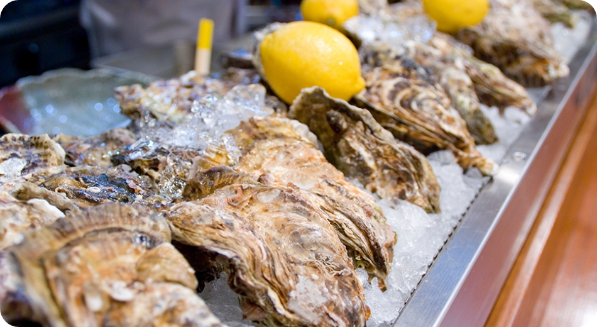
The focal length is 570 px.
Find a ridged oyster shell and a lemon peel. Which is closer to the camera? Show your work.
Ridged oyster shell: pixel (322, 181), depth ≈ 35.0 cm
Lemon peel: pixel (310, 60), depth ≈ 40.5 cm
Compare the depths: 35.0 < 40.5
Closer to the camera: ridged oyster shell
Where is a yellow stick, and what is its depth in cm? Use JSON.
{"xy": [203, 46], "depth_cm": 54.0}
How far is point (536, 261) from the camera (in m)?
0.45
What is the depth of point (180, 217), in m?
0.28
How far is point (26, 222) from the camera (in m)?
0.27
